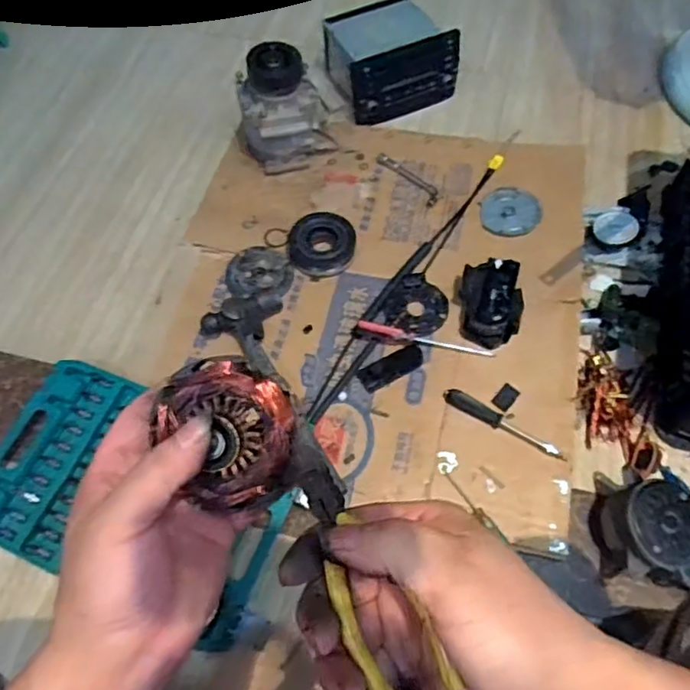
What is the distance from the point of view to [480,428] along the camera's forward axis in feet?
2.664

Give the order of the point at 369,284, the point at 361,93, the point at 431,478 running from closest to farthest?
the point at 431,478
the point at 369,284
the point at 361,93

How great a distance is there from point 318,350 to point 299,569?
63.7cm

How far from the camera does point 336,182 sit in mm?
1097

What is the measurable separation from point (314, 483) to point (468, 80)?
1148 millimetres

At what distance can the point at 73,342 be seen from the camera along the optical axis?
937mm

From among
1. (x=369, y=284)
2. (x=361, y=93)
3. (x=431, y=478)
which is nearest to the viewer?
(x=431, y=478)

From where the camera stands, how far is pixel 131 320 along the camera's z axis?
950 mm

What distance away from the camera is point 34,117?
1.240m

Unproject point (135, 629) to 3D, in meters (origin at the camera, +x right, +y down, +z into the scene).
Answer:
(-0.091, 0.123, 0.262)

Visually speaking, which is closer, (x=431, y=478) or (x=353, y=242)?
(x=431, y=478)

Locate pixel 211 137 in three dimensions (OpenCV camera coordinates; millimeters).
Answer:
(-254, -396, 1155)

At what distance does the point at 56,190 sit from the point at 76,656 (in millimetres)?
1039

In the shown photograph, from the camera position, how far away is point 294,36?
1.312m

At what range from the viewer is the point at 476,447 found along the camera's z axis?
0.805m

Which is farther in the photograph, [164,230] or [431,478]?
[164,230]

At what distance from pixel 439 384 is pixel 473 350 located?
76 mm

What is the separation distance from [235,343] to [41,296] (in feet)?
1.162

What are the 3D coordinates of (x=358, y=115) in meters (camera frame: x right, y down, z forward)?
(0.025, -0.431, 1.141)

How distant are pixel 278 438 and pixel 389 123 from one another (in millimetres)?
969

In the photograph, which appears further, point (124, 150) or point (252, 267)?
point (124, 150)

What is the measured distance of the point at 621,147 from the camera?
43.64 inches

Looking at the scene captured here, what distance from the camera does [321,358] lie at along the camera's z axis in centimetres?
89.0
